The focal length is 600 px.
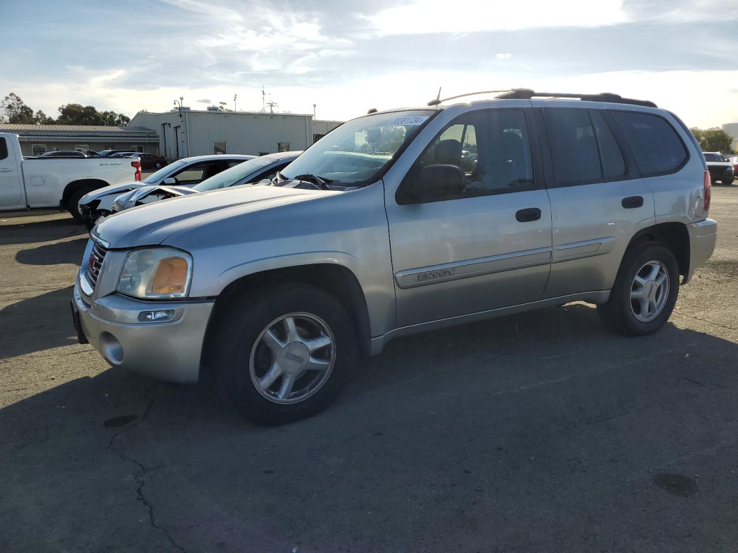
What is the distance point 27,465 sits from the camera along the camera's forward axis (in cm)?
310

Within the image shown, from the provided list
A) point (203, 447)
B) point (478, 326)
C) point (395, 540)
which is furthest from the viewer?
point (478, 326)

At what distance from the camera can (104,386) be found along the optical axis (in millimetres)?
4117

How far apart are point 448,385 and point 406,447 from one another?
3.04ft

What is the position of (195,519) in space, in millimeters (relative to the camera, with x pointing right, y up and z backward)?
(-772, -1085, -2654)

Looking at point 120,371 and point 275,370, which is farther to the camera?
point 120,371

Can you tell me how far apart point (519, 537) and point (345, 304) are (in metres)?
1.73

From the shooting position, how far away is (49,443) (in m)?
3.33

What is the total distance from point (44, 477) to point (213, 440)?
0.84 m

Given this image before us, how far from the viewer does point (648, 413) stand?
3678mm

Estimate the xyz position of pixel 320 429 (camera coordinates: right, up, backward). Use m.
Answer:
(-0.29, -0.90, -3.50)

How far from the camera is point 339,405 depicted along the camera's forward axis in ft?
12.6

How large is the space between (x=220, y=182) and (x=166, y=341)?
17.0 ft

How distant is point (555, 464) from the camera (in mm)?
3102

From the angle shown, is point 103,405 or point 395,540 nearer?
point 395,540

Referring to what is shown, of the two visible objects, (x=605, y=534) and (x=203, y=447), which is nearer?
(x=605, y=534)

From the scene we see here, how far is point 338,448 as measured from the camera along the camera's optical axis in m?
3.28

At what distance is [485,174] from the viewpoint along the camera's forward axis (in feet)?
13.4

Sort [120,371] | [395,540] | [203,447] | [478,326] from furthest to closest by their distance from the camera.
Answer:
1. [478,326]
2. [120,371]
3. [203,447]
4. [395,540]

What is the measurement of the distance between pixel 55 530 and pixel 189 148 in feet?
133

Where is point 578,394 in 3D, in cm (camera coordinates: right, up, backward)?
(139, -79, -395)

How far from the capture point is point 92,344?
11.6ft

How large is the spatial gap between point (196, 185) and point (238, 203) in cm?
584
